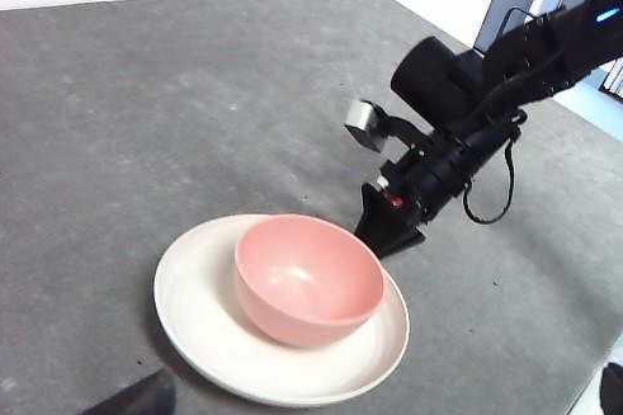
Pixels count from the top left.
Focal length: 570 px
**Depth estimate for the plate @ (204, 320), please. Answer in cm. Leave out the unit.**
45.4

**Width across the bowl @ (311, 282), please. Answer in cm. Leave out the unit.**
11.8

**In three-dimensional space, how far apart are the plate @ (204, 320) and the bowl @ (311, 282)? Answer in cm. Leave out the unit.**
9.5

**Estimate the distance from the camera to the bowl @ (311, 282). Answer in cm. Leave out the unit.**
50.3

